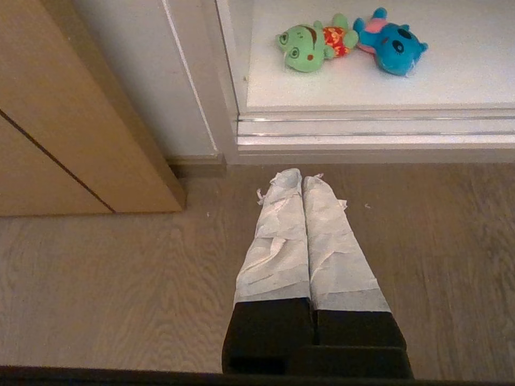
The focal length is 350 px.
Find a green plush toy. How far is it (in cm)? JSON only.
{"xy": [316, 43], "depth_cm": 79.4}
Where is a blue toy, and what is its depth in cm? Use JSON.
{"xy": [387, 41], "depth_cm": 77.6}
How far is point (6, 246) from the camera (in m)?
0.799
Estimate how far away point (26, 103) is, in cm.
45.1
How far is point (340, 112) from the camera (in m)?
0.813
